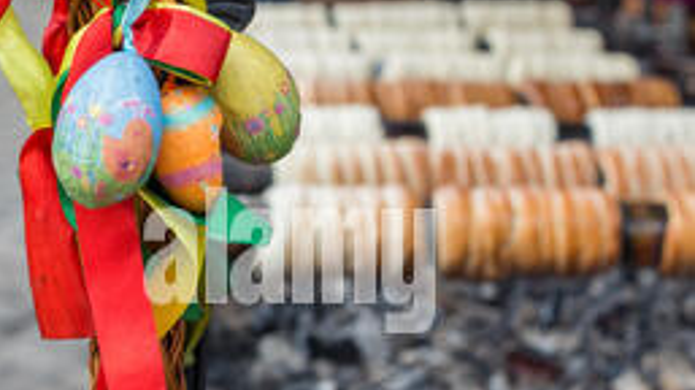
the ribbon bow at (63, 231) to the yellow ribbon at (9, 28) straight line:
9.1 centimeters.
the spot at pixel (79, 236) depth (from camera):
91.3 centimeters.
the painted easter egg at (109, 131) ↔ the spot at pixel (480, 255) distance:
46.9 centimeters.
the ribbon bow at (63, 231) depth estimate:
93.1 centimeters.
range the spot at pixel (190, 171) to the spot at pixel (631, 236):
46.2 centimeters.
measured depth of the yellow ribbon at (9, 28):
93.0 centimeters.
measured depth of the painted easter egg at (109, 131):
86.3 centimeters.
